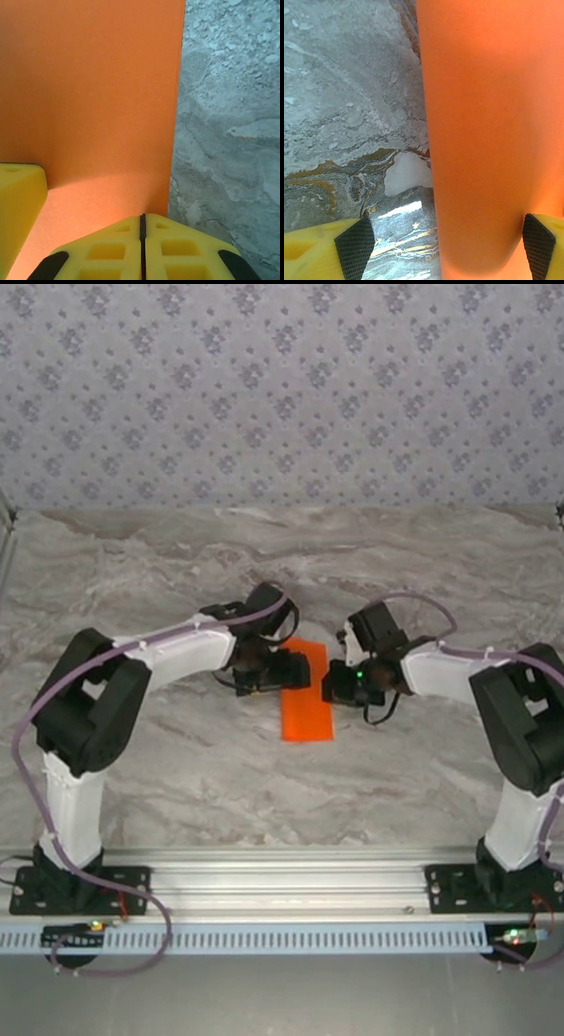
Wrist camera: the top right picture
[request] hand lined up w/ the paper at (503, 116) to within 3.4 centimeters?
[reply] No.
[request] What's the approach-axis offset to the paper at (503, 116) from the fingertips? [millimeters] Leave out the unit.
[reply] 16
